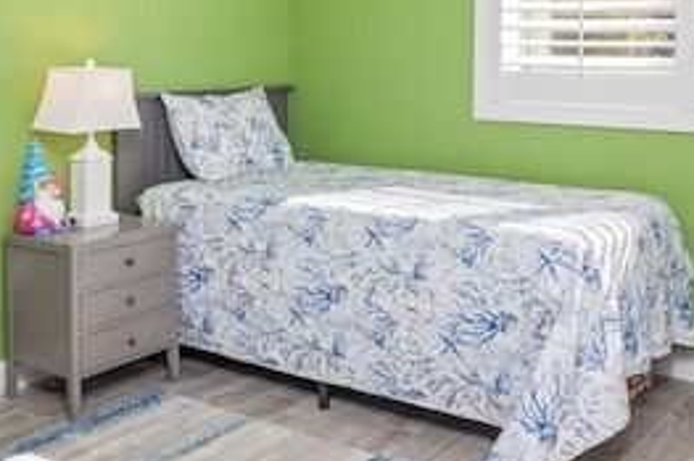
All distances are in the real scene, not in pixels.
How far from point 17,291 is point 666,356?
101 inches

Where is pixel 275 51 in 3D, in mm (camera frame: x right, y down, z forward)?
(-379, -957, 4946)

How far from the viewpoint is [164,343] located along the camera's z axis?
152 inches

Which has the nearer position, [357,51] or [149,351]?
[149,351]

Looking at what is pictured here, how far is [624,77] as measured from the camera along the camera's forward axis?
12.9 feet

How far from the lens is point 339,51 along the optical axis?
4.84 meters

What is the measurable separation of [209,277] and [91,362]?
0.57 metres

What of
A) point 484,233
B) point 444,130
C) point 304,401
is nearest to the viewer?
point 484,233

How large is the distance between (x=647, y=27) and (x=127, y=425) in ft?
8.40

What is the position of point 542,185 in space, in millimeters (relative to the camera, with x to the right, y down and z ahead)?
(836, -198, 4025)

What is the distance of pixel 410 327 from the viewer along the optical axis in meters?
3.33

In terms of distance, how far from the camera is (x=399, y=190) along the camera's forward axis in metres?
3.84

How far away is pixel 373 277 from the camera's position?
3383 mm

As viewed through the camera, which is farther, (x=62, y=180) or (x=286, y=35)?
(x=286, y=35)

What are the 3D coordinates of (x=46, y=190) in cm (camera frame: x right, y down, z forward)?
(-115, -16, 364)

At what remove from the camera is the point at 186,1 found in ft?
14.4

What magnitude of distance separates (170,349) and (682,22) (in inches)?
96.6

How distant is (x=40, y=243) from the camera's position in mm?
3541

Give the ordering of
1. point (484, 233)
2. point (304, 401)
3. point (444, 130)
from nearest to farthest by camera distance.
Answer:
point (484, 233)
point (304, 401)
point (444, 130)

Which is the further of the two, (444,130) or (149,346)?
(444,130)

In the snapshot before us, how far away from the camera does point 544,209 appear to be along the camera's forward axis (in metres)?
3.42

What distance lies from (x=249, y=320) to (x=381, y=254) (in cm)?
70

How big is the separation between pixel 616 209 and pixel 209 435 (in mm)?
1642
